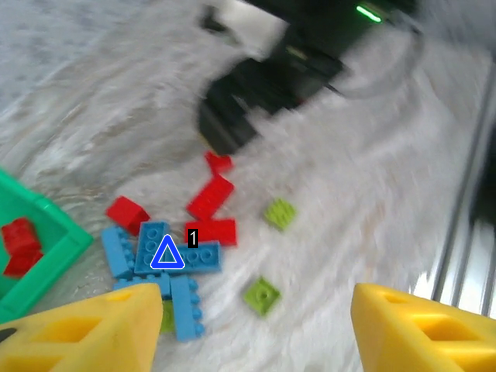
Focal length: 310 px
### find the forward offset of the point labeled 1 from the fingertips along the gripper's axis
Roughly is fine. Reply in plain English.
About 22 cm, forward only.

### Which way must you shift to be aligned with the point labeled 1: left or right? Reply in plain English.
Looks like left.

